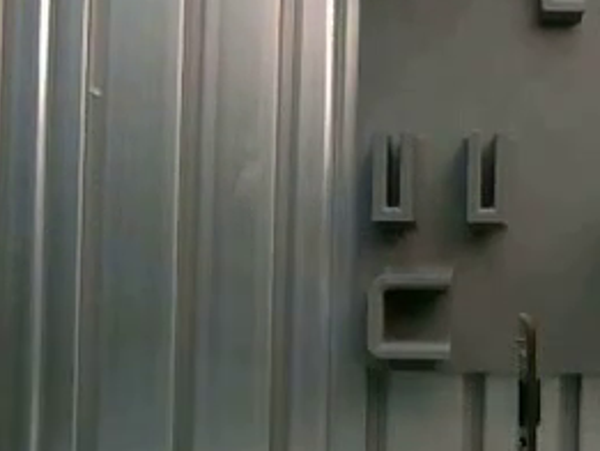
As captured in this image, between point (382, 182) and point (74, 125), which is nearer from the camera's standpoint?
point (382, 182)

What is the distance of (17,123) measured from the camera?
400 millimetres

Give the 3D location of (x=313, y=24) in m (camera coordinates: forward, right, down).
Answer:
(0.381, 0.007, -0.082)

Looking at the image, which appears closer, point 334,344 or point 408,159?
point 408,159

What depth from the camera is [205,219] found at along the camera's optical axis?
1.264 feet

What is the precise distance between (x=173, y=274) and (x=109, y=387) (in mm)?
53

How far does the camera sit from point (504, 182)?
337mm

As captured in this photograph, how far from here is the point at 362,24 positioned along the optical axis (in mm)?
373

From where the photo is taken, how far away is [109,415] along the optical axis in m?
0.389

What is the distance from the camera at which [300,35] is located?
1.253 feet

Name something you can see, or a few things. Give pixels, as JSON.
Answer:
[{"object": "thin dark strip", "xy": [529, 424]}]

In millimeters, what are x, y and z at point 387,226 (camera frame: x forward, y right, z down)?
(367, 35, 0)

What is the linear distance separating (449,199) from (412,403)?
3.33 inches

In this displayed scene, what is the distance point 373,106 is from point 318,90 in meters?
0.025

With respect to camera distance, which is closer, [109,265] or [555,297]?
[555,297]

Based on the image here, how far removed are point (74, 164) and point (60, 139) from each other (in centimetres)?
1.2

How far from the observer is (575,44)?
35.7 cm

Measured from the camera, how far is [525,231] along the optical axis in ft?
1.175
